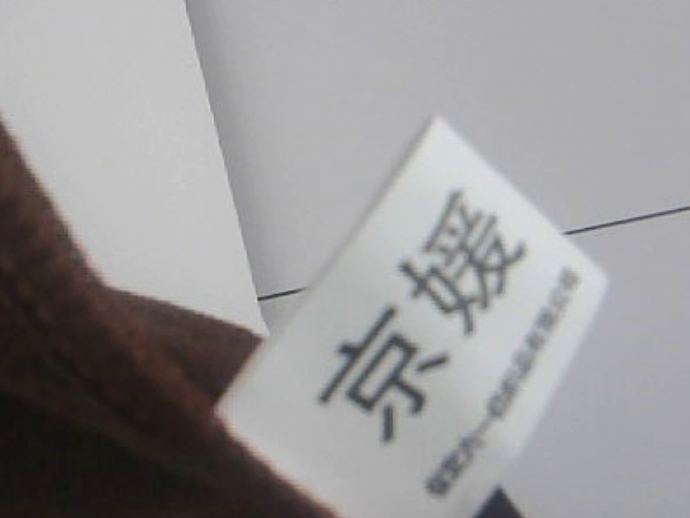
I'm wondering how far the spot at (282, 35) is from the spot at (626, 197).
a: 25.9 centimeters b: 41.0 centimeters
a
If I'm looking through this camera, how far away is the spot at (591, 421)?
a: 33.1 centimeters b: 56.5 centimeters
b
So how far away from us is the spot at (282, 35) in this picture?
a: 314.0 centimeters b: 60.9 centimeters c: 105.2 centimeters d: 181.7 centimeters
b
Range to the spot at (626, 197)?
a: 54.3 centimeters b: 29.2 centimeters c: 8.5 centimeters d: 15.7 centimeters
a
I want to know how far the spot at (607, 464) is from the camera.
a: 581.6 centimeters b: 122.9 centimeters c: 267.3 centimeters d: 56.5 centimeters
d
